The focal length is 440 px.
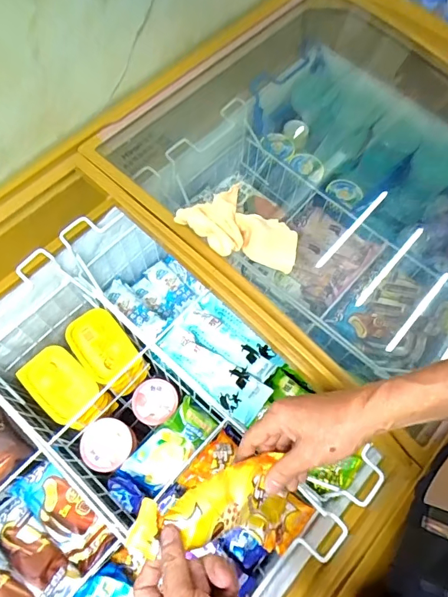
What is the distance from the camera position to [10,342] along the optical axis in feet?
2.348

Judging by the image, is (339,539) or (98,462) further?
(98,462)

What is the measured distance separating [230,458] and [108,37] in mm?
628

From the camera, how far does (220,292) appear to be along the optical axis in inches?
21.19

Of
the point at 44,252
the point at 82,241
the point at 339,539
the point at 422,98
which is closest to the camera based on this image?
the point at 339,539

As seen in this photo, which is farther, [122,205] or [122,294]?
[122,294]

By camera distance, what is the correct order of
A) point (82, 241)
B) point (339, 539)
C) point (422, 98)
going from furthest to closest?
point (422, 98) → point (82, 241) → point (339, 539)

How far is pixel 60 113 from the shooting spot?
610 millimetres

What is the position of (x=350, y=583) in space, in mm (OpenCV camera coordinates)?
(140, 315, 480)

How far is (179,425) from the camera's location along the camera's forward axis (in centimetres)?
72.3

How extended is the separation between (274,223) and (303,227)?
299 mm

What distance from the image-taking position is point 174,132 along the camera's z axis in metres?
1.107

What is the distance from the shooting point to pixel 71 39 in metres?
0.559

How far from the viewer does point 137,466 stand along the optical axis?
70.0 centimetres

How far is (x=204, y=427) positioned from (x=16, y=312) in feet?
1.148

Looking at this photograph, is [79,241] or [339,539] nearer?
[339,539]

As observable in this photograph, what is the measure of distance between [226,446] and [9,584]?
356 mm

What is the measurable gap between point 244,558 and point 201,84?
28.65 inches

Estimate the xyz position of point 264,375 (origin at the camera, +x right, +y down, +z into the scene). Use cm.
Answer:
(6.5, 12.2, 69.2)

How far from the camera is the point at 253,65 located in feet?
2.879

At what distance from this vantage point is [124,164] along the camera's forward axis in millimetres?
612

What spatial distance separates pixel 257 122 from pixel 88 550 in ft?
2.492

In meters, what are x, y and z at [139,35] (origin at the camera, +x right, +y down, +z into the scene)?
(-0.120, -0.373, 0.616)
